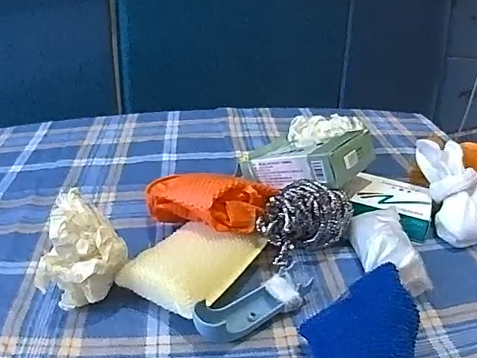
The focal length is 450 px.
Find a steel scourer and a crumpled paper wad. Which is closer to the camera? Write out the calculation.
Steel scourer: at (303, 216), depth ~ 26.1 cm
Crumpled paper wad: at (80, 249), depth ~ 22.3 cm
Depths: 22.3 < 26.1
Closer: crumpled paper wad
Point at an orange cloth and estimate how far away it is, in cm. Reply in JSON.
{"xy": [207, 199], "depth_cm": 26.2}
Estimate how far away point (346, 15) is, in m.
0.79
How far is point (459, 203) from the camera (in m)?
0.29
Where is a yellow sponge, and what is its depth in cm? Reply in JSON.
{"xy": [188, 267], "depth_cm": 24.4}
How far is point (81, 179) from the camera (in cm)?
37.7
